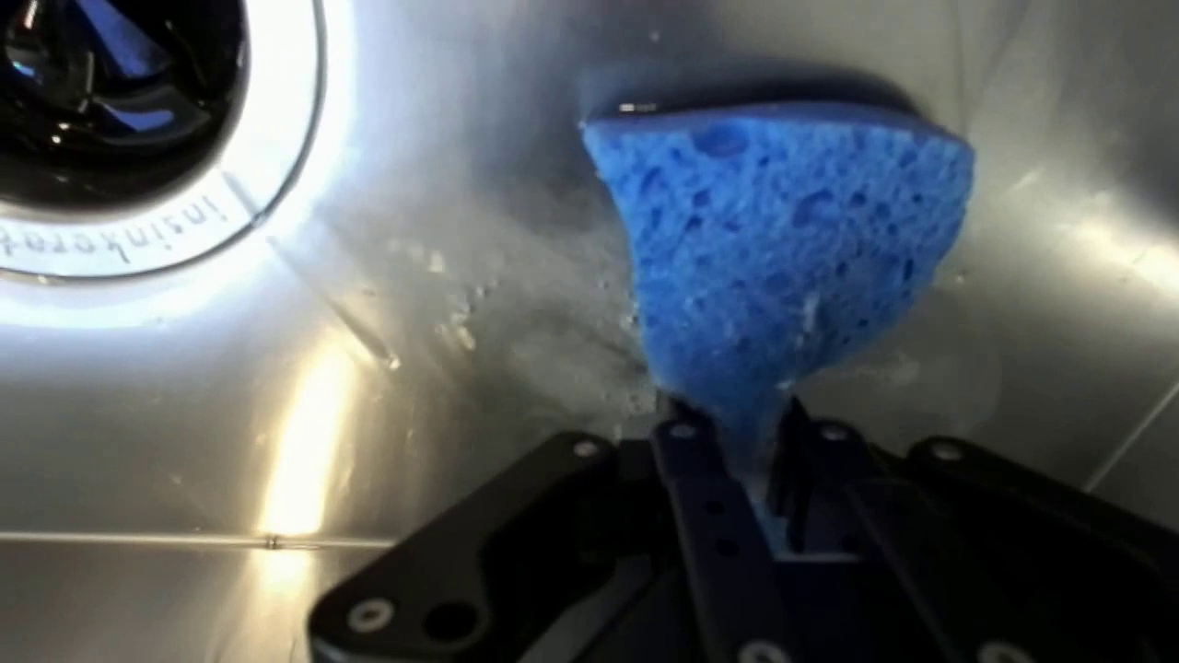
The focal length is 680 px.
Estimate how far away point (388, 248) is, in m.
0.15
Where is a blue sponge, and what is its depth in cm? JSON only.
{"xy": [792, 201], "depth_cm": 12.5}
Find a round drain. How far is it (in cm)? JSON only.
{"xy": [157, 98], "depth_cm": 15.2}
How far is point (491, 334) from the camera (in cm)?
16.3
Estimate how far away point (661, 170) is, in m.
0.12
